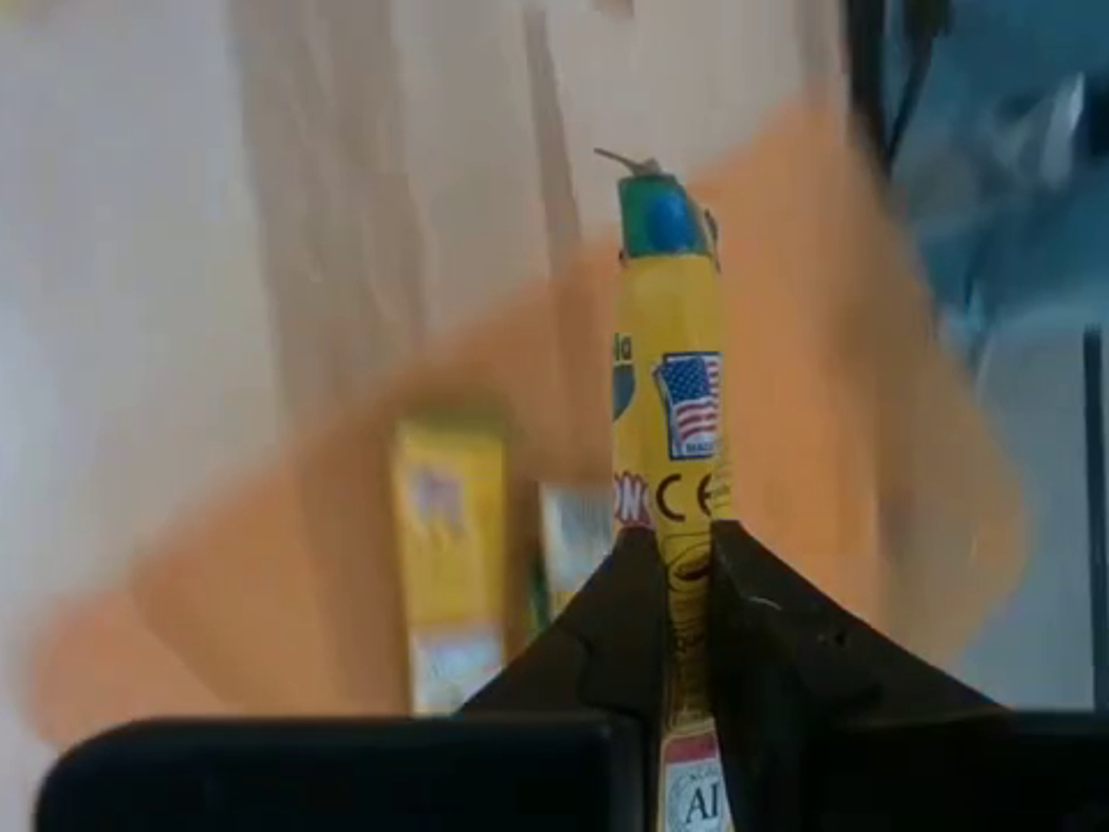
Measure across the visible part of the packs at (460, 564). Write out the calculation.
True size: about 3.2 cm
Endpoints: (401, 568), (507, 562)
Size in the image = sqrt((507 - 401)^2 + (568 - 562)^2) = 106 px
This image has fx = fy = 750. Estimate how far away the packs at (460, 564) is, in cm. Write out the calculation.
Depth = focal length * true size / size in the image = 750 * 3.2 / 106 = 22.6 cm
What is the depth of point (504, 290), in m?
0.251
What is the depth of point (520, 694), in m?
0.060
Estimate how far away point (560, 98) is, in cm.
25.6
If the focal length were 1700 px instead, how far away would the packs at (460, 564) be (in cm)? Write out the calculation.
Depth = focal length * true size / size in the image = 1700 * 3.2 / 106 = 51.3 cm
